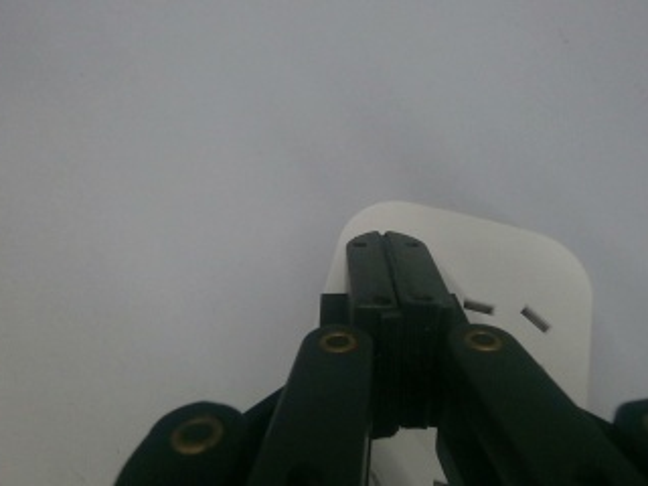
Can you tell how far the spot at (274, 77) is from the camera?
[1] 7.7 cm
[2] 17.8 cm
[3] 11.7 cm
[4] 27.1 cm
[2] 17.8 cm
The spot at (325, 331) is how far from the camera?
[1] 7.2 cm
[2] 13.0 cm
[1] 7.2 cm
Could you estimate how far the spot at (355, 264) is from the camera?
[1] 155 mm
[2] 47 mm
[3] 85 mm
[3] 85 mm
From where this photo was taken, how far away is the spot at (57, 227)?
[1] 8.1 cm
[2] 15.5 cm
[2] 15.5 cm
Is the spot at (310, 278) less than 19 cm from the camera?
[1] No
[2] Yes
[2] Yes
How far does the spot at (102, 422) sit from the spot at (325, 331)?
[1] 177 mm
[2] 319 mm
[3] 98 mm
[3] 98 mm
